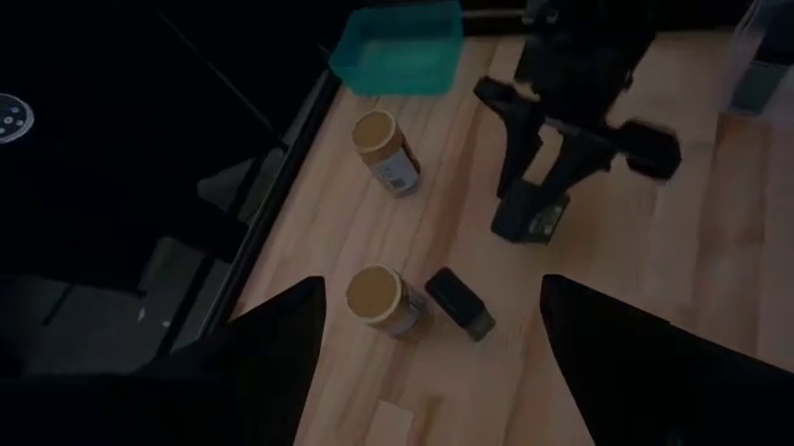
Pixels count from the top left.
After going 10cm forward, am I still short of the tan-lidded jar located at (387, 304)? Yes.
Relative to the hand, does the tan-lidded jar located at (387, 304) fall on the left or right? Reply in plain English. Left!
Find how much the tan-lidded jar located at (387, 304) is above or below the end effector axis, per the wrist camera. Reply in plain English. Just 13.7cm down.
